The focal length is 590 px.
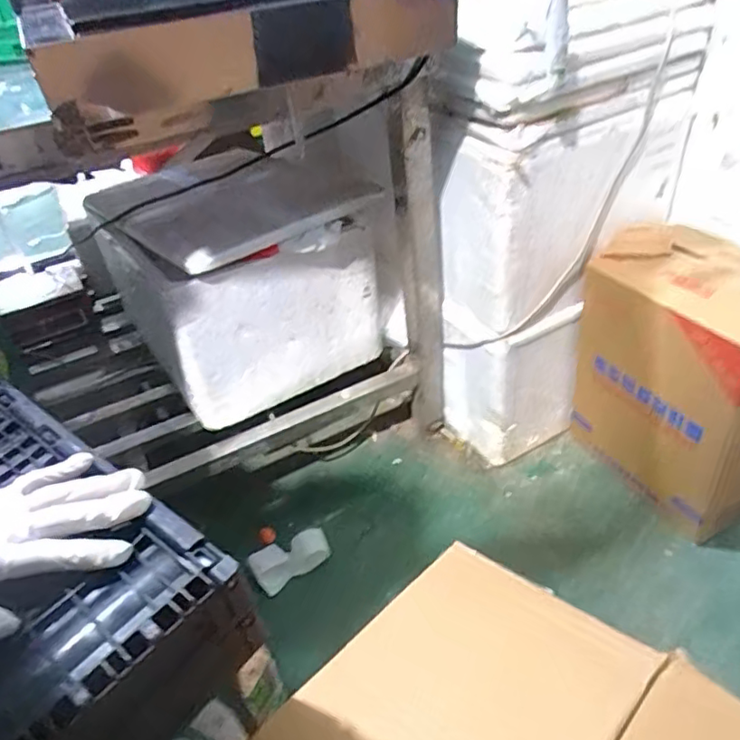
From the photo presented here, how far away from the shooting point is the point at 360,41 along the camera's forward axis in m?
1.572

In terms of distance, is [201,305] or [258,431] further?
[258,431]

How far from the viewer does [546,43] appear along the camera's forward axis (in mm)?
766

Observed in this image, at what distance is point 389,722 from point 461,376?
0.732 meters

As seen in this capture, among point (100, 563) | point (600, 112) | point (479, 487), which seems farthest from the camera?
point (479, 487)

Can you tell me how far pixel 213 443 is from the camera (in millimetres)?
1135

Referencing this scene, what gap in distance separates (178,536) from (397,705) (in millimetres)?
306

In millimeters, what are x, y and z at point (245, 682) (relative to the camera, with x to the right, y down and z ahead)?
(-106, 266, 499)

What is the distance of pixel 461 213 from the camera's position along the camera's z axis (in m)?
0.993

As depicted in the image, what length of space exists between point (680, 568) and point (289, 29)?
132.0 centimetres

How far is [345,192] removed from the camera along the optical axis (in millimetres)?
1152

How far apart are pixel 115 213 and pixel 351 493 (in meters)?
0.731

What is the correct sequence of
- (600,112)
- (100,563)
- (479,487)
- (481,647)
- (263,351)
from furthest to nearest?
(479,487)
(263,351)
(600,112)
(481,647)
(100,563)

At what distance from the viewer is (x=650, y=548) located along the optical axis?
1.030m

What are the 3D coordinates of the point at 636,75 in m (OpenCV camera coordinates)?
(0.409, -0.452, 0.899)

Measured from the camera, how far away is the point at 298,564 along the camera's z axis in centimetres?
104.0

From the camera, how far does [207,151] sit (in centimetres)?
134.8

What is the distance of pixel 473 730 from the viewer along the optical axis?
50.6cm

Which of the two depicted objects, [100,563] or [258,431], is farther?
[258,431]

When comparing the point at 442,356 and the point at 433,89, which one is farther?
the point at 442,356

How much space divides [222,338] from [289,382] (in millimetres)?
197

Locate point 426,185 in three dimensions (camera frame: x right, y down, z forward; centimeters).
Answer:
(9.5, -30.9, 98.2)

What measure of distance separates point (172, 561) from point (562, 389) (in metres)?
0.962
